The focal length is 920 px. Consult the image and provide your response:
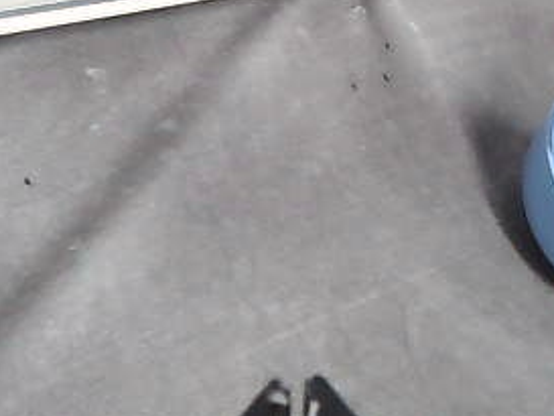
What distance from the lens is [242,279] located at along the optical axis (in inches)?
16.06

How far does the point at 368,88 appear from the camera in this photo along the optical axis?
1.641 feet

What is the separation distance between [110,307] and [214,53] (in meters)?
0.15

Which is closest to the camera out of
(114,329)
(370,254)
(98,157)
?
(114,329)

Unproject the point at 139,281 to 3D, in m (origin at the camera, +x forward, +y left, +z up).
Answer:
(0.387, 0.058, -0.031)

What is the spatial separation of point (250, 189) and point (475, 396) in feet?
0.47

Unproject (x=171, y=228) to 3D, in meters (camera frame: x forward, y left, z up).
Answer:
(0.406, 0.046, -0.009)

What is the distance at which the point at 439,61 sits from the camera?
1.756 ft

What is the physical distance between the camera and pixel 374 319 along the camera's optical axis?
0.43 meters

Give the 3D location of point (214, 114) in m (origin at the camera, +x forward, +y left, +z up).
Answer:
(0.447, 0.031, 0.045)

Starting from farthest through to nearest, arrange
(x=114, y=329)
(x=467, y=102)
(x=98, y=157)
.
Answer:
(x=467, y=102), (x=98, y=157), (x=114, y=329)

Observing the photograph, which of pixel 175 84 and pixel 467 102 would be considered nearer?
pixel 175 84

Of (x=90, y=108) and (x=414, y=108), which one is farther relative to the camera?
(x=414, y=108)

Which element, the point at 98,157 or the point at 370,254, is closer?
the point at 98,157

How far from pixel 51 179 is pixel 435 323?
190 millimetres

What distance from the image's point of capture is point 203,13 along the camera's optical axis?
477 millimetres

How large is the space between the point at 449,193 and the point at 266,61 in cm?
11.9

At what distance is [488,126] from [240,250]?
0.19m

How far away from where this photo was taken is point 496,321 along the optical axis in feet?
1.50

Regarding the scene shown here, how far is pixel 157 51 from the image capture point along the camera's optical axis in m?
0.45

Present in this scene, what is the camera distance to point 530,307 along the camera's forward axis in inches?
18.55

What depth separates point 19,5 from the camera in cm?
39.2

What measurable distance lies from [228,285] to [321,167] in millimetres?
89
